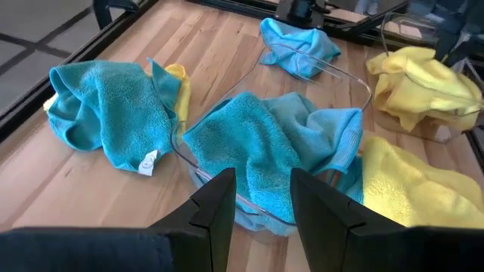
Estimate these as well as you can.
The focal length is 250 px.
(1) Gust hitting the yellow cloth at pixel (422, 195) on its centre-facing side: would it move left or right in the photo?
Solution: right
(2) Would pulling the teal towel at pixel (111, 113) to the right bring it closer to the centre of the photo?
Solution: yes
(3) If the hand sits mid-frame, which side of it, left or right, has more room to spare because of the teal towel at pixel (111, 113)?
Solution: right
